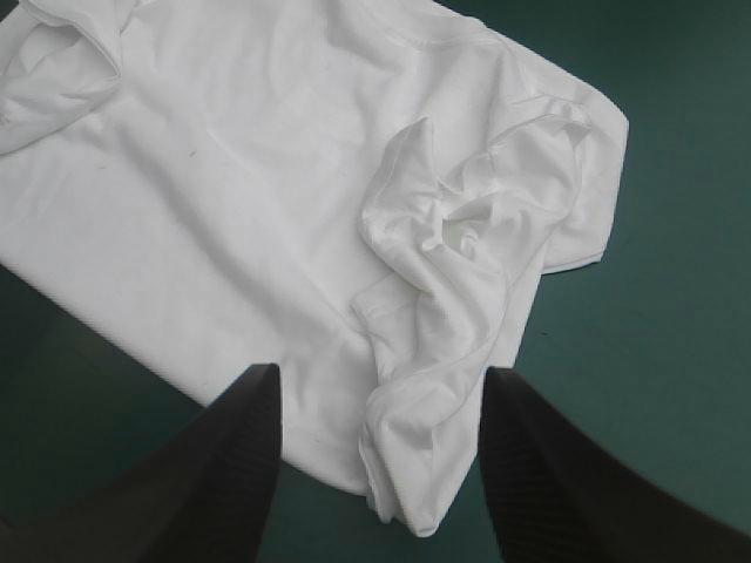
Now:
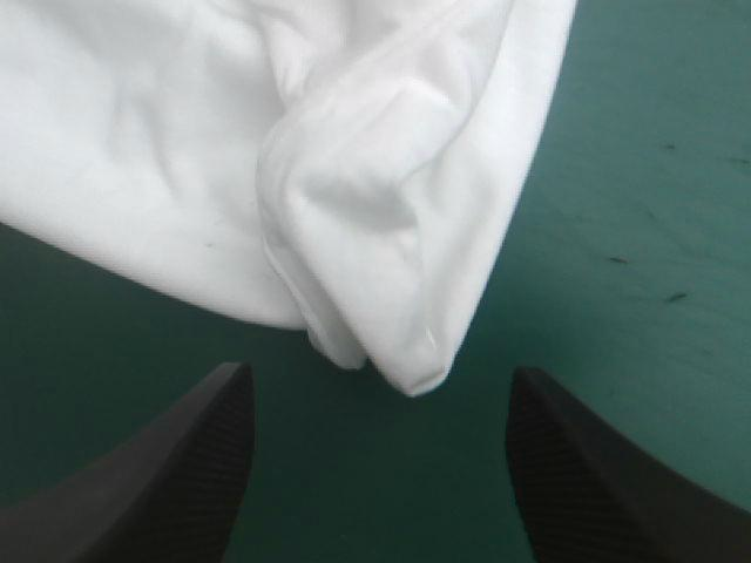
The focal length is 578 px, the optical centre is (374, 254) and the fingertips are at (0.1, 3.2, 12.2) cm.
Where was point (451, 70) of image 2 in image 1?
[458, 384]
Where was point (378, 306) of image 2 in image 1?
[409, 484]
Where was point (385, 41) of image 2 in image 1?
[431, 366]
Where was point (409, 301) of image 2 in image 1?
[423, 486]
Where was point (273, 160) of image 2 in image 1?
[375, 406]
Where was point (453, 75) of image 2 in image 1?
[458, 386]
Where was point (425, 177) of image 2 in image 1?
[438, 426]
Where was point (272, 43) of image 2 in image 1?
[377, 351]
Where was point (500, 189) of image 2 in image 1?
[470, 440]
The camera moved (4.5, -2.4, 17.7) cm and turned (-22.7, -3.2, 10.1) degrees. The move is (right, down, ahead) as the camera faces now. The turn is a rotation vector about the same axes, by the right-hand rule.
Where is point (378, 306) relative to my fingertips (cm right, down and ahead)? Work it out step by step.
In image 1: (409, 484)
Lens distortion: small
Corrected for the turn = (409, 484) rotated by (22.7, 3.2, -10.1) degrees = (456, 234)
Shift in x = 456 - 378 = 78 px
Pixels from centre = 456 - 374 = 82 px
Depth = (focal length * move right - pixels from centre * move ahead) / shift = (578 * 4.5 - 82 * 17.7) / 78 = (2601 - 1451.4) / 78 = 1149.6 / 78 = 14.7 cm
Right of the camera = (x - centre x) * depth / focal length = (378 - 374) * 14.7 / 578 = 0.1 cm
Down from the camera = (y - centre y) * depth / focal length = (306 - 254) * 14.7 / 578 = 1.3 cm
Offset = (right, down, depth) - fingertips = (0.1, 1.3, 14.7) - (0.1, 3.2, 12.2) = (0.0, -1.9, 2.5) cm
Is that point where the fingertips would close? no
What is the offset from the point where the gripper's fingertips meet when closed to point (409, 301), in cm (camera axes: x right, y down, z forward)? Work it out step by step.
In image 1: (423, 486)
Lens distortion: small
Corrected for the turn = (423, 486) rotated by (22.7, 3.2, -10.1) degrees = (469, 233)
Shift in y = 233 - 301 = -68 px
Pixels from centre = 233 - 254 = -21 px
Depth = (focal length * move down - pixels from centre * move ahead) / shift = (578 * (-2.4) - (-21) * 17.7) / (-68) = (-1387.2 - (-371.7)) / (-68) = -1015.5 / (-68) = 14.9 cm
Right of the camera = (x - centre x) * depth / focal length = (409 - 374) * 14.9 / 578 = 0.9 cm
Down from the camera = (y - centre y) * depth / focal length = (301 - 254) * 14.9 / 578 = 1.2 cm
Offset = (right, down, depth) - fingertips = (0.9, 1.2, 14.9) - (0.1, 3.2, 12.2) = (0.8, -2.0, 2.7) cm
Is that point where the fingertips would close? no
